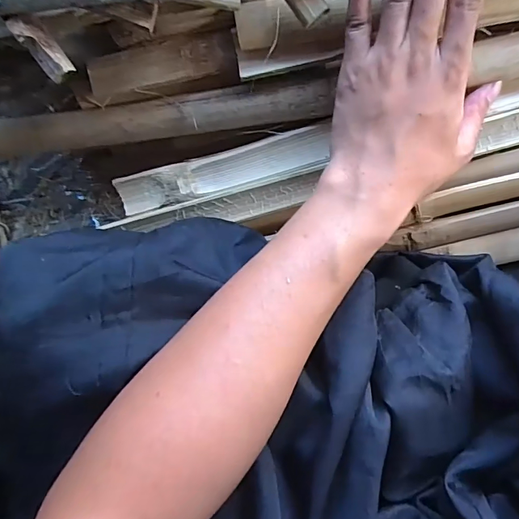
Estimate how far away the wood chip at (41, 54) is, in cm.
26.6
